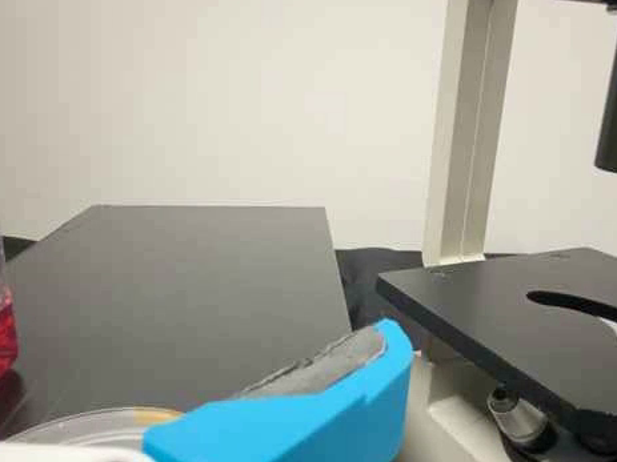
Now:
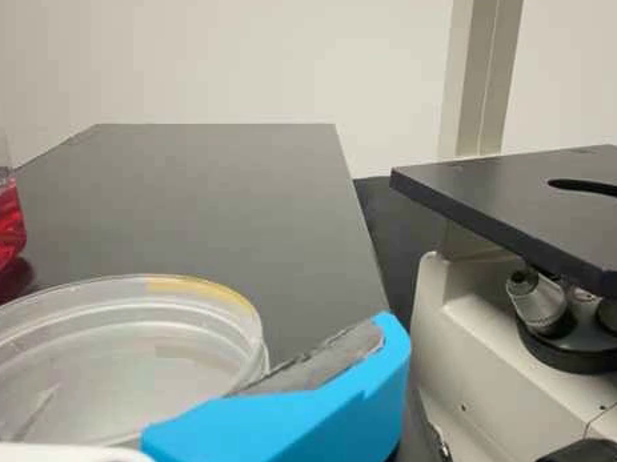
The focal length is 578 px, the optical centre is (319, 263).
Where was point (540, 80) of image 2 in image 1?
[523, 160]
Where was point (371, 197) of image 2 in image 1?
[359, 273]
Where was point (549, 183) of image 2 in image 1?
[528, 295]
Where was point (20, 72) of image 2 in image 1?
[20, 142]
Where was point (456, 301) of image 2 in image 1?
[441, 403]
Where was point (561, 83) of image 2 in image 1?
[544, 163]
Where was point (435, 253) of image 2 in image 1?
[420, 353]
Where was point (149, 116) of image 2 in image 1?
[145, 185]
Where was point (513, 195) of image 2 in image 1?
[494, 310]
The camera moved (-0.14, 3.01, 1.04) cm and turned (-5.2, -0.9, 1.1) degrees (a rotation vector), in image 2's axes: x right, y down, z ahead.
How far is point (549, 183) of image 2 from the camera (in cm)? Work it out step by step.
Match in image 1: (528, 295)
Lens distortion: small
With the camera's turn undone = (528, 295) rotated by (5.2, 0.9, -1.1) degrees = (538, 238)
Shift in y = 238 - 183 = 55 px
Pixels from centre = 238 - 263 = -25 px
Depth = (focal length × move down - pixels from centre × move ahead) / shift = (578 × 3.01 - (-25) × 1.04) / 55 = (1739.78 - (-26)) / 55 = 1765.78 / 55 = 32.1 cm
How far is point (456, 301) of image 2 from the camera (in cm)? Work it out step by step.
Match in image 1: (441, 403)
Lens distortion: small
With the camera's turn undone = (441, 403) rotated by (5.2, 0.9, -1.1) degrees = (450, 346)
Shift in y = 346 - 301 = 45 px
Pixels from centre = 346 - 263 = 83 px
Depth = (focal length × move down - pixels from centre × move ahead) / shift = (578 × 3.01 - 83 × 1.04) / 45 = (1739.78 - 86.32) / 45 = 1653.46 / 45 = 36.7 cm
